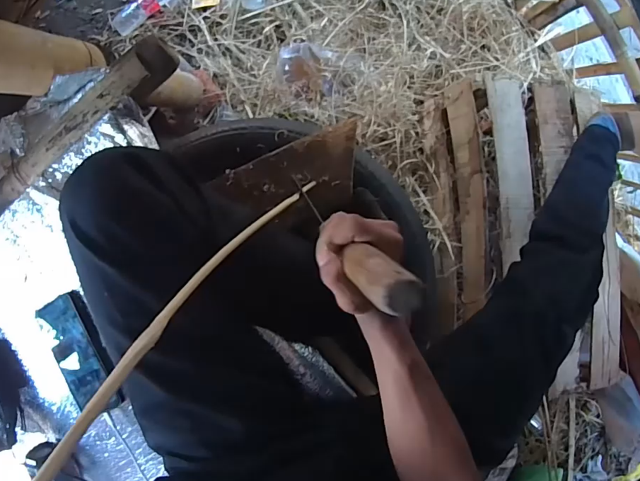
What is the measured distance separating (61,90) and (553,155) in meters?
0.81

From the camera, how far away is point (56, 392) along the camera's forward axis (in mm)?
532

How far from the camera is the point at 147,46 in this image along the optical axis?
451 mm

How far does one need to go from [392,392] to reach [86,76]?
48.9 centimetres

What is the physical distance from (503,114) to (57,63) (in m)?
0.70

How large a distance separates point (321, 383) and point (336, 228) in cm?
24.7

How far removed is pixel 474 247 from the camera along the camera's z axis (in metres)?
0.76

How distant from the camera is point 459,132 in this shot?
2.541 ft

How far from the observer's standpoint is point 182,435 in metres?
0.39

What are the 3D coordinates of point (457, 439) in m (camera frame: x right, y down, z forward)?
(0.140, 0.187, 0.374)

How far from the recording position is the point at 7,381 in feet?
1.75

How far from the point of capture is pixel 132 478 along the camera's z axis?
54.4 cm

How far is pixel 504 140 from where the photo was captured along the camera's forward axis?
2.347ft

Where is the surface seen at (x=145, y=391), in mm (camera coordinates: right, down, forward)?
(-165, 148, 379)

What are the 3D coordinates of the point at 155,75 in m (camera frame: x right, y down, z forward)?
(-0.190, -0.202, 0.469)

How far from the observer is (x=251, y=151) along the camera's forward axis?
683 millimetres

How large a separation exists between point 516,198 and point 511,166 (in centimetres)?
5.7
